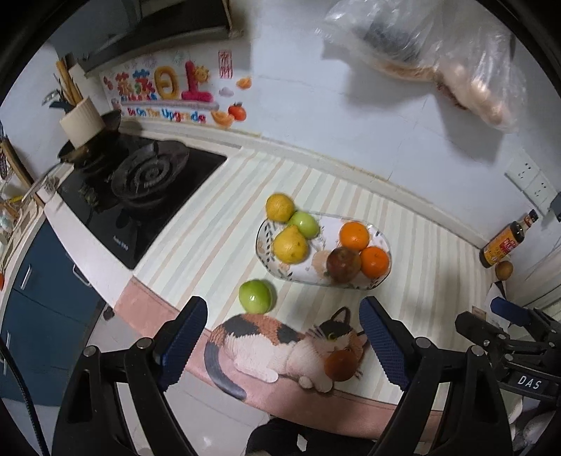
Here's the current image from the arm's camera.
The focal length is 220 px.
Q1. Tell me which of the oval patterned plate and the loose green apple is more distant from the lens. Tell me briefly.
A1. The more distant is the oval patterned plate.

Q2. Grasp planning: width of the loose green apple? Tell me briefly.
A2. The loose green apple: about 0.053 metres.

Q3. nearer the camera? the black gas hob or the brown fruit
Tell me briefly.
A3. The brown fruit, it seems.

